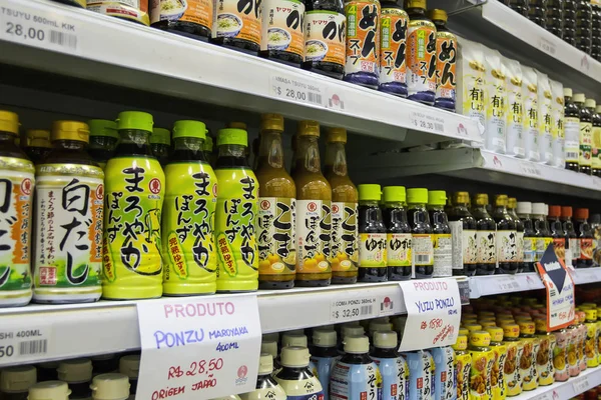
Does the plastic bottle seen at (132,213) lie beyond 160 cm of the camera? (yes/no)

no

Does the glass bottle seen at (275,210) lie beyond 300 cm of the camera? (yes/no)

no

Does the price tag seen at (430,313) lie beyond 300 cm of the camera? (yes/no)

no

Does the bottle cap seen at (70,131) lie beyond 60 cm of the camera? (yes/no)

yes

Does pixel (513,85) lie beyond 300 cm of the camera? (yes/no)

no

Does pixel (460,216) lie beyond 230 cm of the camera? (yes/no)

no

